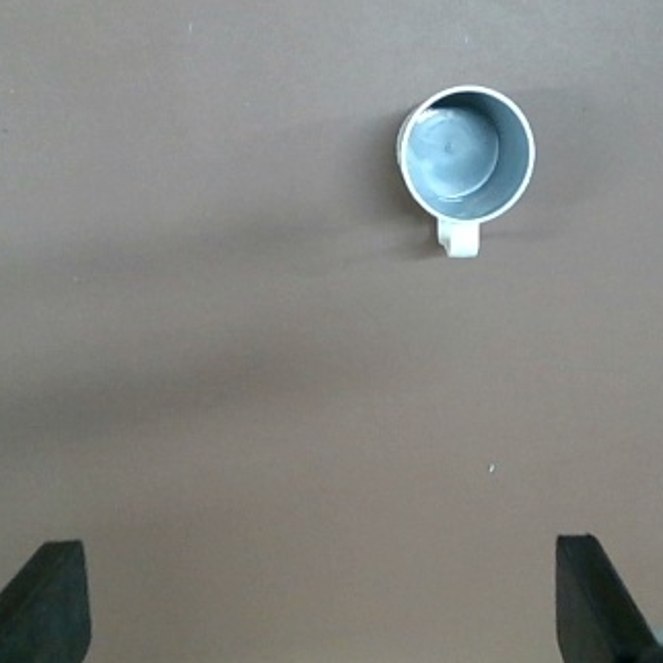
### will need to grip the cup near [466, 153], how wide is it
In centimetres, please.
9.3

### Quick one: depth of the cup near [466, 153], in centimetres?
58.0

